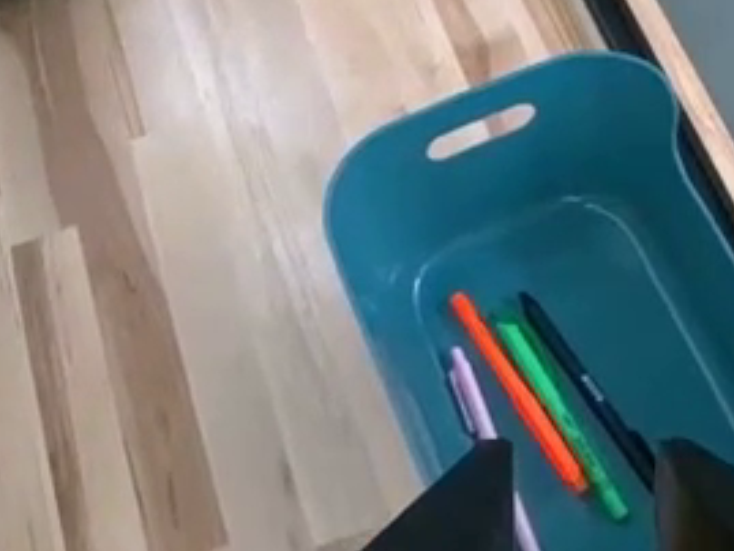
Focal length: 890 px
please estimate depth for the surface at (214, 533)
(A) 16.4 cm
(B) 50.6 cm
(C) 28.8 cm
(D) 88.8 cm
B
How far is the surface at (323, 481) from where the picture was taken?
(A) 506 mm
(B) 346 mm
A
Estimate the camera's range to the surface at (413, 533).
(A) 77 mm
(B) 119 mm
A
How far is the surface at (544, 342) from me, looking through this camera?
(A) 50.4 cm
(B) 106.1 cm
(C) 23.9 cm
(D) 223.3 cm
A
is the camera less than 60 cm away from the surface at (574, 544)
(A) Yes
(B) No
A
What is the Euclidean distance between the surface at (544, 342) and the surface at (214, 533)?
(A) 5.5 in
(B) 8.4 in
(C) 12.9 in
B
